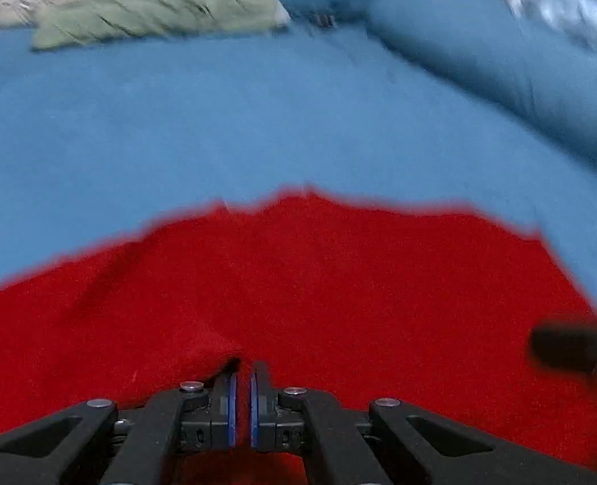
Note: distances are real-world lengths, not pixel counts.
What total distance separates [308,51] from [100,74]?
405 millimetres

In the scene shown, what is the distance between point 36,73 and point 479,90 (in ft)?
2.53

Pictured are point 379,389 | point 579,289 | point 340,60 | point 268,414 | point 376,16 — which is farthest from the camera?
point 376,16

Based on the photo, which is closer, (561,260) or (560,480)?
(560,480)

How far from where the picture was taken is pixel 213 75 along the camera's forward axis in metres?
0.60

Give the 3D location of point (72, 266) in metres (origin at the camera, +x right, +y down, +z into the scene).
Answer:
(-0.142, 0.014, 0.241)

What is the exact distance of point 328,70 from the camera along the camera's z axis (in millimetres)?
682

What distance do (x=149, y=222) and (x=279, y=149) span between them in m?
0.17

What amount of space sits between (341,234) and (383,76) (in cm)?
50.5

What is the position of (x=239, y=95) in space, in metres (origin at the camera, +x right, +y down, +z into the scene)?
(-0.074, -0.197, 0.536)

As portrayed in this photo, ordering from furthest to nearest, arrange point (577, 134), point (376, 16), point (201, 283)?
point (376, 16)
point (577, 134)
point (201, 283)

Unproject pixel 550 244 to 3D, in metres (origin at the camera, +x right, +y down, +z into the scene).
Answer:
(0.232, -0.002, 0.337)

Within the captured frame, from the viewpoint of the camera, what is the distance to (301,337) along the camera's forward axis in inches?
8.82

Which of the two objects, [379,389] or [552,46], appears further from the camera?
[552,46]

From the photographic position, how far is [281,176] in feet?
1.22

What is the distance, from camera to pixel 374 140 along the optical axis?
457mm

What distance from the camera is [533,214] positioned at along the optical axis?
37.3 centimetres

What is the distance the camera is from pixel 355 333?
0.23 metres

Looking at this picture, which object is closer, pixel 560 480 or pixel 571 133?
pixel 560 480

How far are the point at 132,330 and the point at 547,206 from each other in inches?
15.86

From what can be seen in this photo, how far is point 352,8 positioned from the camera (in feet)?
3.69

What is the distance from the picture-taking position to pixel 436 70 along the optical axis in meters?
0.75

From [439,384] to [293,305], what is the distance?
95mm
